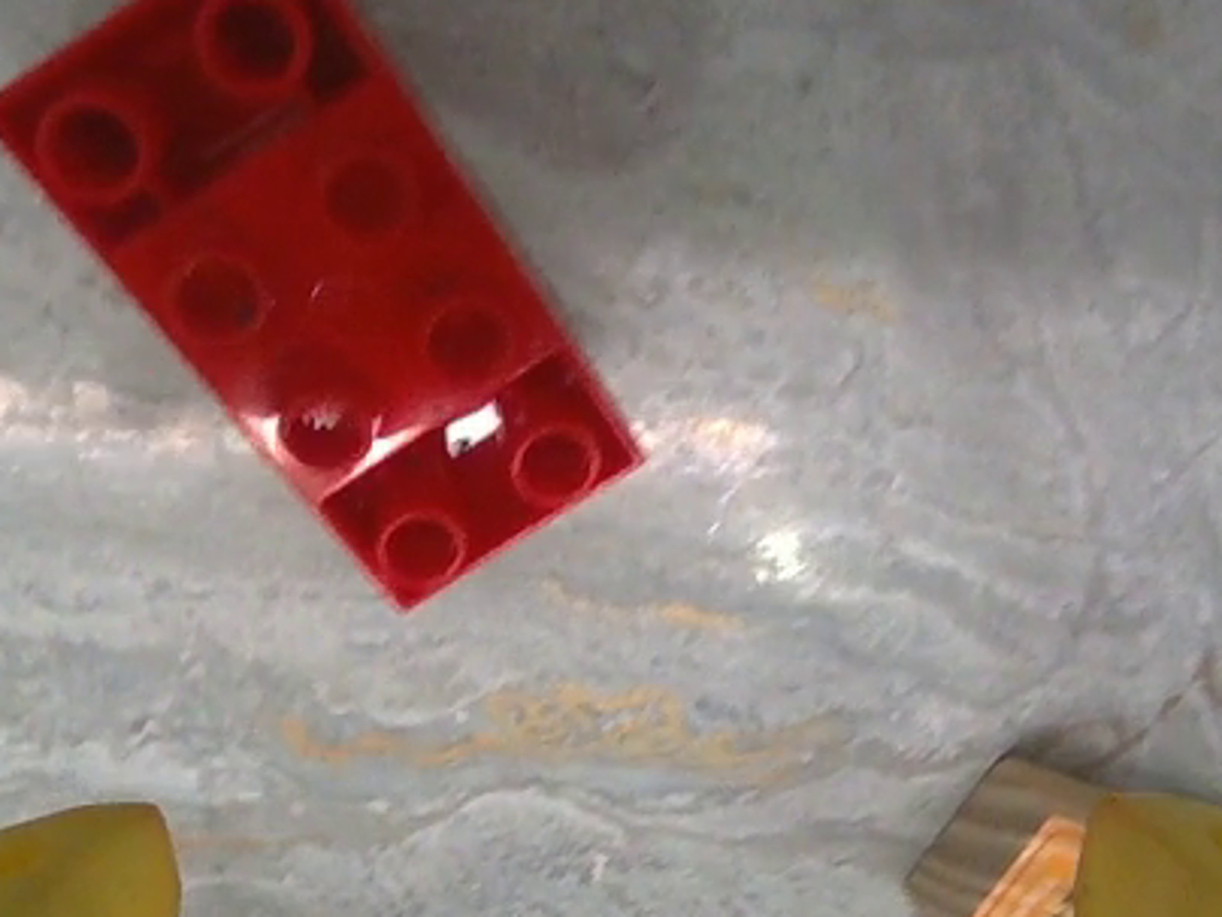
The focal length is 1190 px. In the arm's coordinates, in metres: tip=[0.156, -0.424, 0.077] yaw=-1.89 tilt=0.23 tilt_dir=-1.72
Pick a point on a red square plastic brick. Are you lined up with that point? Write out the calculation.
Red square plastic brick: at (231, 143)
Where the gripper would land: (510, 516)
Gap right in the picture ≈ -0.025 m
Gap up in the picture ≈ 0.051 m
Picture right, in the arm's axes = (cos(yaw), sin(yaw)) = (cos(-1.89), sin(-1.89)) = (-0.314, -0.949)
Picture up, in the arm's axes = (-sin(yaw), cos(yaw)) = (0.949, -0.314)
Move = gap right × picture right + gap up × picture up = -0.025 × (-0.314, -0.949) + 0.051 × (0.949, -0.314) = (0.056, 0.008) m
Target = tip + move = (0.156, -0.424) + (0.056, 0.008) = (0.212, -0.416) m
Distance to move = √(0.056² + 0.008²) = 0.057 m
Lined up (within 0.02 m)? 0.057 ≥ 0.02, so no
